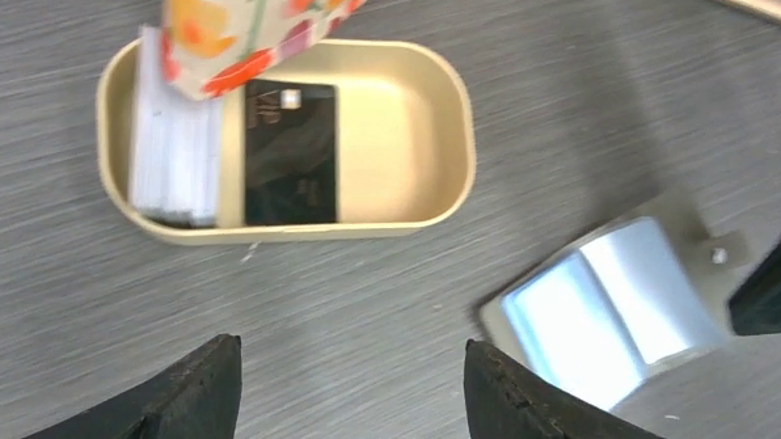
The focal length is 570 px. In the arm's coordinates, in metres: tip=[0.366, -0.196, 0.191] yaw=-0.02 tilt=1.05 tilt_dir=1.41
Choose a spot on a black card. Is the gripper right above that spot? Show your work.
Black card: pixel (288, 109)
Going straight down, the gripper lands at: (278, 356)
Offset right in the image ≈ 0.001 m
Offset up in the image ≈ 0.140 m
Image right, in the arm's axes = (cos(yaw), sin(yaw)) = (cos(-0.02), sin(-0.02)) = (1.000, -0.020)
Image up, in the arm's axes = (-sin(yaw), cos(yaw)) = (0.020, 1.000)
Move = offset right · image right + offset up · image up = 0.001 · (1.000, -0.020) + 0.140 · (0.020, 1.000) = (0.004, 0.140) m
Goal = tip + move = (0.366, -0.196) + (0.004, 0.140) = (0.370, -0.056) m
Length of the move = √(0.004² + 0.140²) = 0.140 m
Lined up (within 0.02 m)? 0.140 ≥ 0.02, so no
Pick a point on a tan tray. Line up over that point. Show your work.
Tan tray: pixel (404, 110)
Going straight down, the gripper lands at: (278, 356)
Offset right in the image ≈ 0.071 m
Offset up in the image ≈ 0.148 m
Image right, in the arm's axes = (cos(yaw), sin(yaw)) = (cos(-0.02), sin(-0.02)) = (1.000, -0.020)
Image up, in the arm's axes = (-sin(yaw), cos(yaw)) = (0.020, 1.000)
Move = offset right · image right + offset up · image up = 0.071 · (1.000, -0.020) + 0.148 · (0.020, 1.000) = (0.074, 0.147) m
Goal = tip + move = (0.366, -0.196) + (0.074, 0.147) = (0.440, -0.049) m
Length of the move = √(0.074² + 0.147²) = 0.165 m
Lined up already (within 0.02 m)? 0.165 ≥ 0.02, so no
